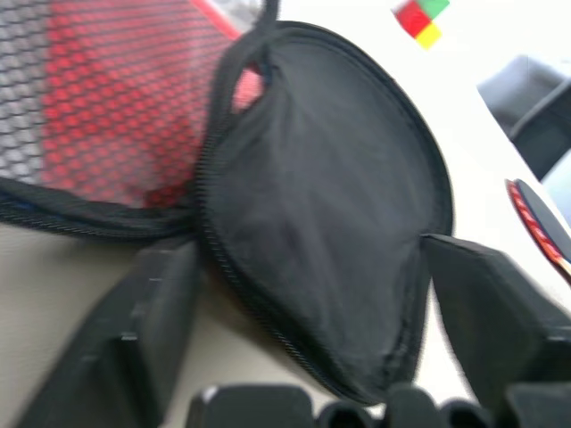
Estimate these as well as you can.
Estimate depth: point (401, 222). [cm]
It's about 20.2cm away.
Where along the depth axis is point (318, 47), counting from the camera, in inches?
It's roughly 10.0in from the lens.
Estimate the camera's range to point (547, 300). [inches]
2.6in from the camera.
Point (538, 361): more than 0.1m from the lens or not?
no
